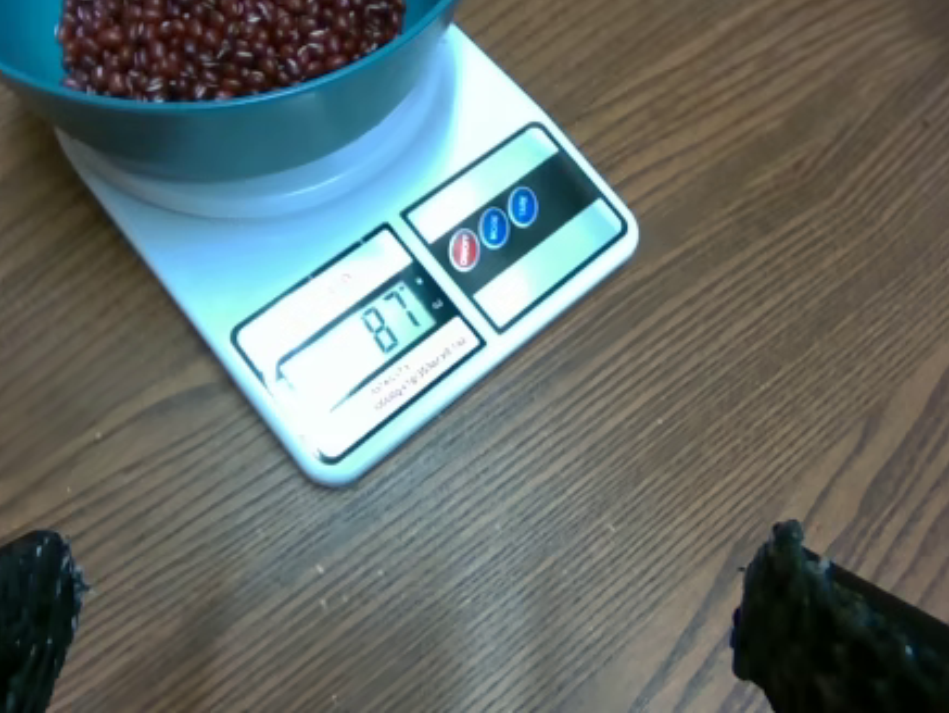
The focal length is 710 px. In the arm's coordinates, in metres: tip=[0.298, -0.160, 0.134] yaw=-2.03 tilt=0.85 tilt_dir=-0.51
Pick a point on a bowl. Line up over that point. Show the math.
Bowl: pixel (161, 129)
Going straight down, the gripper lands at: (392, 595)
Gap right in the picture ≈ -0.062 m
Gap up in the picture ≈ 0.107 m
Picture right, in the arm's axes = (cos(yaw), sin(yaw)) = (cos(-2.03), sin(-2.03)) = (-0.443, -0.896)
Picture up, in the arm's axes = (-sin(yaw), cos(yaw)) = (0.896, -0.443)
Move = gap right × picture right + gap up × picture up = -0.062 × (-0.443, -0.896) + 0.107 × (0.896, -0.443) = (0.123, 0.008) m
Goal = tip + move = (0.298, -0.160) + (0.123, 0.008) = (0.421, -0.152) m
Distance to move = √(0.123² + 0.008²) = 0.123 m
Lined up before moving (within 0.02 m)? 0.123 ≥ 0.02, so no
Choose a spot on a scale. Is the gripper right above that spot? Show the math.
Scale: pixel (378, 322)
Going straight down, the gripper lands at: (392, 595)
Gap right in the picture ≈ -0.007 m
Gap up in the picture ≈ 0.086 m
Picture right, in the arm's axes = (cos(yaw), sin(yaw)) = (cos(-2.03), sin(-2.03)) = (-0.443, -0.896)
Picture up, in the arm's axes = (-sin(yaw), cos(yaw)) = (0.896, -0.443)
Move = gap right × picture right + gap up × picture up = -0.007 × (-0.443, -0.896) + 0.086 × (0.896, -0.443) = (0.080, -0.032) m
Goal = tip + move = (0.298, -0.160) + (0.080, -0.032) = (0.378, -0.192) m
Distance to move = √(0.080² + (-0.032)²) = 0.086 m
Lined up (within 0.02 m)? 0.086 ≥ 0.02, so no
